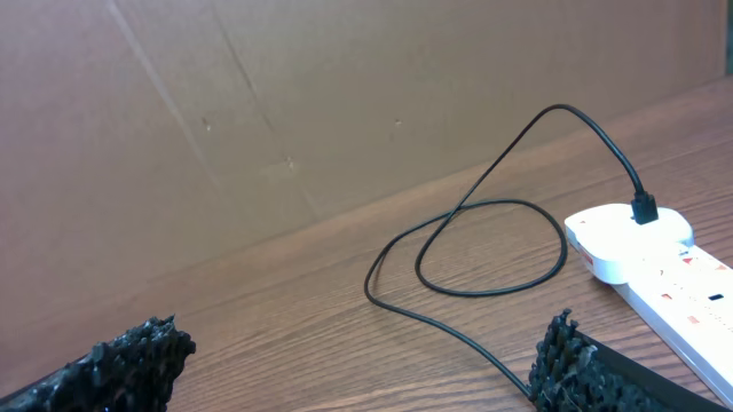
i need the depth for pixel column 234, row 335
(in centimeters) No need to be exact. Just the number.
46
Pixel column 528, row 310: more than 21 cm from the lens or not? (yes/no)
Yes.
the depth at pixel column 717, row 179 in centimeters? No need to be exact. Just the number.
36
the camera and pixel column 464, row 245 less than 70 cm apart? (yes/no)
Yes.
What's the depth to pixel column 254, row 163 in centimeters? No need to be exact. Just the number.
63
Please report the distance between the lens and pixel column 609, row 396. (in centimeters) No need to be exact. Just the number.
7
